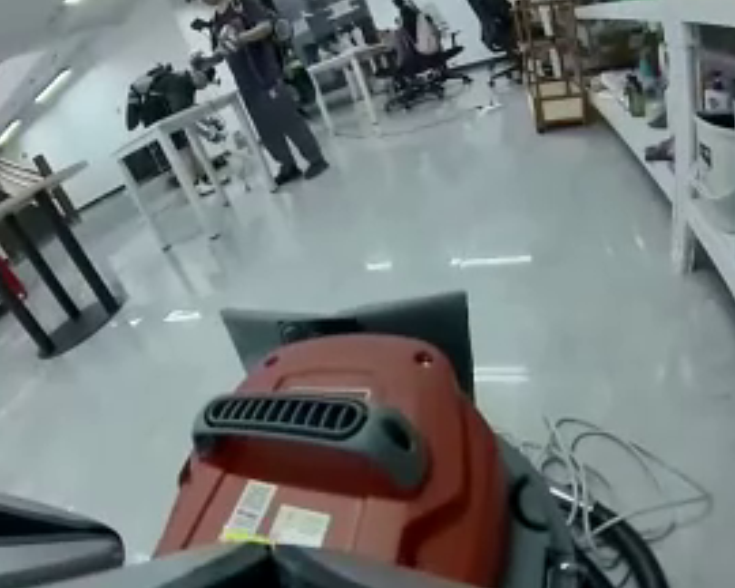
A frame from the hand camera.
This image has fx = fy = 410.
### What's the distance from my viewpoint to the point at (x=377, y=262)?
1.43 m

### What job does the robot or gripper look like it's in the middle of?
Probably cleaning the floor

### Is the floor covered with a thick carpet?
No, it's smooth and shiny

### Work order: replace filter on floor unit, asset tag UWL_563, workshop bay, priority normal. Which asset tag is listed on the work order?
The asset tag is UWL_563.

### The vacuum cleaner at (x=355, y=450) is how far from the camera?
0.19 m

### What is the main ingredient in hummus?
Chickpeas

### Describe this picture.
A red and grey machine with a handle on top sits on a shiny floor in a bright workspace, with tables, shelves, office chairs and people in the background.

